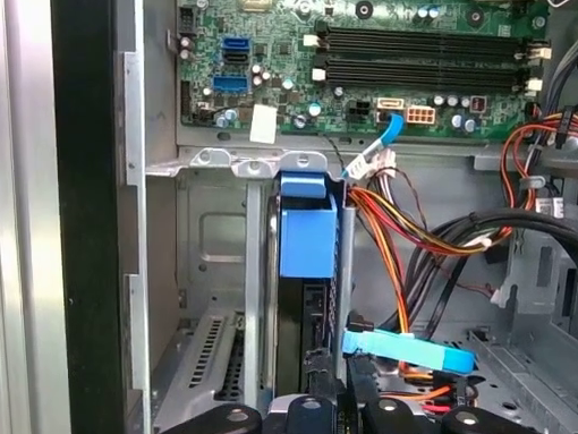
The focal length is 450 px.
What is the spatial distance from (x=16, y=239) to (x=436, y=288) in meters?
0.318

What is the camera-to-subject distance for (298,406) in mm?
116

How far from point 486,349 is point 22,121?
368 mm

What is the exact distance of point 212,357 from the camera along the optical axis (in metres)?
0.268

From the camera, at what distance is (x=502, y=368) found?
0.947 feet

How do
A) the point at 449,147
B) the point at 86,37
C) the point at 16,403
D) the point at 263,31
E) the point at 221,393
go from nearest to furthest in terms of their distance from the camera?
the point at 86,37 → the point at 221,393 → the point at 263,31 → the point at 449,147 → the point at 16,403

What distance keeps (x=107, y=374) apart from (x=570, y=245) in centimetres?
23.9

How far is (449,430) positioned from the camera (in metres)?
0.105

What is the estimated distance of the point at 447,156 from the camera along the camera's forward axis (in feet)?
1.068

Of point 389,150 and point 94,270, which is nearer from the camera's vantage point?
point 94,270

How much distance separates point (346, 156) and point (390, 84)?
5.8 cm

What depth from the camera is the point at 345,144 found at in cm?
31.6

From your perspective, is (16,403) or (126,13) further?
(16,403)

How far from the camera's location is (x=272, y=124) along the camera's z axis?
26.1cm

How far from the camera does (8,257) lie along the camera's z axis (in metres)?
0.337

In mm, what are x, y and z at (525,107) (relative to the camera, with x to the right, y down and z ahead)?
(167, -78, 308)

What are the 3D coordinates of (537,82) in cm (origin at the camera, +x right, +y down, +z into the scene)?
(16.3, -8.9, 28.6)
